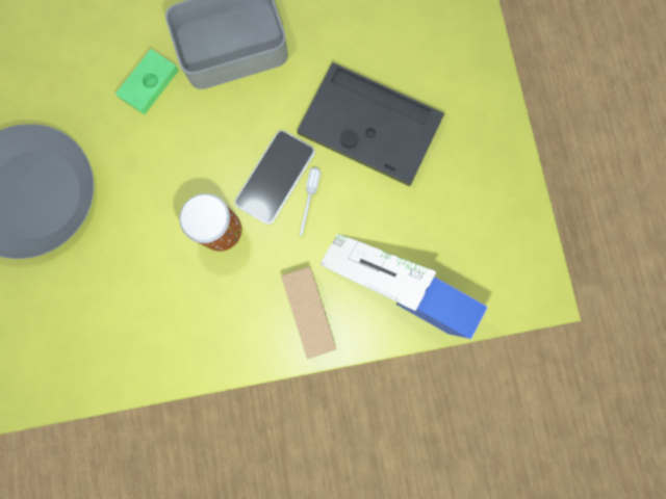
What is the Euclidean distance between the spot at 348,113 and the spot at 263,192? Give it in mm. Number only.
200

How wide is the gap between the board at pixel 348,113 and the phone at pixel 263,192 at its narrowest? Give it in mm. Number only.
7

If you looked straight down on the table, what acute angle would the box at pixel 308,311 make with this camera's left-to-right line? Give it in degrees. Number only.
72

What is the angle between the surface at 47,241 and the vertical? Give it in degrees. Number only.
56

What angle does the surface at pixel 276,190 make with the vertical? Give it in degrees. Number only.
90

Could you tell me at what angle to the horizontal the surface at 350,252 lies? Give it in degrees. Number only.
41

